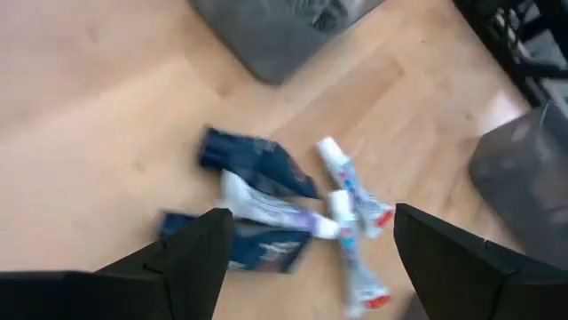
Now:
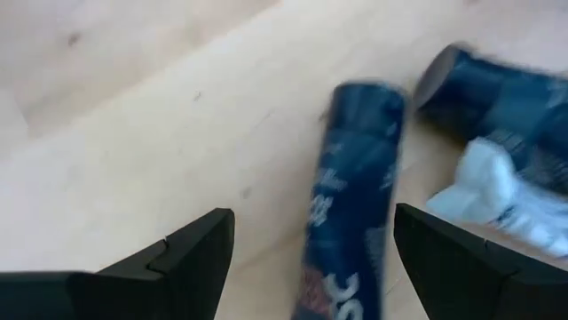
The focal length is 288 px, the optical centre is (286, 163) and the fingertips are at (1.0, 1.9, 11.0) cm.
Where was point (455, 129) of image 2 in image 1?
[213, 168]
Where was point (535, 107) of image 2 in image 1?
[250, 153]
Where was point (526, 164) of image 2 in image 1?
[256, 182]
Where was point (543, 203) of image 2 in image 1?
[268, 201]
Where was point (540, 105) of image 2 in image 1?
[252, 152]
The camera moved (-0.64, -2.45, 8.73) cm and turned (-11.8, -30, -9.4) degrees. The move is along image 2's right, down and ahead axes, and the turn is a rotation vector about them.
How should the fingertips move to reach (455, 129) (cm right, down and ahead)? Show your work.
In image 1: (213, 168)
Lens distortion: small
Without the rotation = (213, 168) rotated by (11.8, 30, 9.4) degrees = (373, 107)
Shift in x = 373 - 455 = -82 px
Pixels from centre = 373 - 286 = 87 px
Depth = (focal length * move right - pixels from centre * move ahead) / shift = (288 * (-0.64) - 87 * 8.73) / (-82) = (-184.32 - 759.51) / (-82) = -943.83 / (-82) = 11.5 cm
Right of the camera = (x - centre x) * depth / focal length = (455 - 286) * 11.5 / 288 = 6.7 cm
Down from the camera = (y - centre y) * depth / focal length = (129 - 163) * 11.5 / 288 = -1.4 cm
From the fingertips = (right, down, depth) - fingertips = (6.7, -1.4, 11.5) - (1.0, 1.9, 11.0) = (5.7, -3.3, 0.5) cm
Between the fingers? no
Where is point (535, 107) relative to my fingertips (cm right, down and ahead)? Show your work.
In image 1: (250, 153)
Lens distortion: small
Without the rotation = (250, 153) rotated by (11.8, 30, 9.4) degrees = (417, 95)
Shift in x = 417 - 535 = -118 px
Pixels from centre = 417 - 286 = 131 px
Depth = (focal length * move right - pixels from centre * move ahead) / shift = (288 * (-0.64) - 131 * 8.73) / (-118) = (-184.32 - 1143.63) / (-118) = -1327.95 / (-118) = 11.3 cm
Right of the camera = (x - centre x) * depth / focal length = (535 - 286) * 11.3 / 288 = 9.8 cm
Down from the camera = (y - centre y) * depth / focal length = (107 - 163) * 11.3 / 288 = -2.2 cm
From the fingertips = (right, down, depth) - fingertips = (9.8, -2.2, 11.3) - (1.0, 1.9, 11.0) = (8.8, -4.1, 0.3) cm
Between the fingers? no
